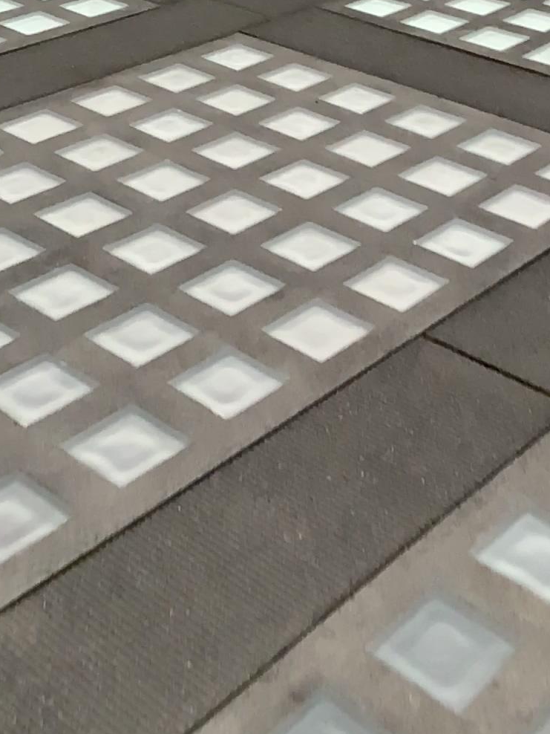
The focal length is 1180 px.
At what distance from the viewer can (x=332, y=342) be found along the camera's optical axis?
2.54 meters

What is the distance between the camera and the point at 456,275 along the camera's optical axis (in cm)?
275

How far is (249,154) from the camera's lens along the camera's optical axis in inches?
132

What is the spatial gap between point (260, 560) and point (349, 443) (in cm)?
35

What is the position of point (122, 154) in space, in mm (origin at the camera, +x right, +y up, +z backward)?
(-435, 607, -3372)

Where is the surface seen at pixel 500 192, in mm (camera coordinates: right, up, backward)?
(608, 470, -3139)

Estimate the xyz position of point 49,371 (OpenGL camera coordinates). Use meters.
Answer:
(-0.47, -0.01, -2.49)

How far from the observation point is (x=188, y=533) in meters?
2.06

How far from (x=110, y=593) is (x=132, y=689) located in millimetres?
206

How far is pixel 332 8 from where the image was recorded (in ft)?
14.4

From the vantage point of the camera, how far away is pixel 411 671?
1.81 m

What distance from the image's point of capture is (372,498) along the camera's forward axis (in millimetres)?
2116

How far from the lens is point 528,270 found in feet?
9.10

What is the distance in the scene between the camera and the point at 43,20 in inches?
171
